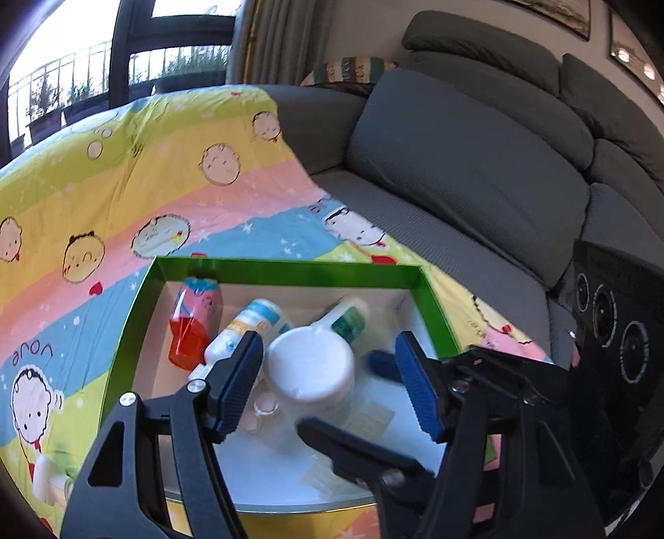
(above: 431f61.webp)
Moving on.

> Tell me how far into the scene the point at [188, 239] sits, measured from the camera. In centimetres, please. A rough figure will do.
32cm.
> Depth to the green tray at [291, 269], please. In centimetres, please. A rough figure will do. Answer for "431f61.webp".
24cm.
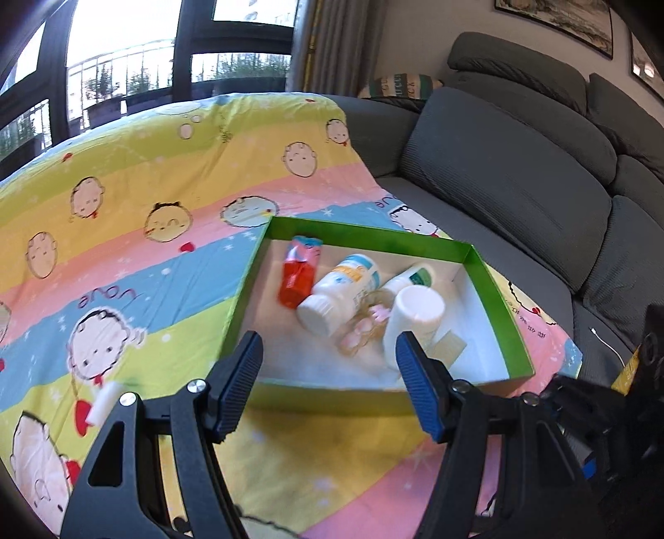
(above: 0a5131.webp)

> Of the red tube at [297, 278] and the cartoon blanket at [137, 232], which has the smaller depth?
The red tube.
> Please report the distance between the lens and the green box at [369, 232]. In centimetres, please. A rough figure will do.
31cm.
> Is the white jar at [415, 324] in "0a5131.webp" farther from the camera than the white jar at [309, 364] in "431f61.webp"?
Yes.
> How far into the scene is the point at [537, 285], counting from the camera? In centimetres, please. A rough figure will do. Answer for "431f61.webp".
47cm.
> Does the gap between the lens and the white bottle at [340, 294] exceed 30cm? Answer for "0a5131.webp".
No.
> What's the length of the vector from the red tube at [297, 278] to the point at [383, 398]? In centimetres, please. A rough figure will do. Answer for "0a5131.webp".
15cm.
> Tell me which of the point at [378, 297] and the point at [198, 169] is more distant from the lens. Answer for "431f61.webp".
The point at [198, 169].
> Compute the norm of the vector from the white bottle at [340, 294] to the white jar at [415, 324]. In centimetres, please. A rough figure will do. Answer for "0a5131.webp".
9cm.
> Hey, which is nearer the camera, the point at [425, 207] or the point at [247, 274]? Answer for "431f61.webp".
The point at [247, 274].
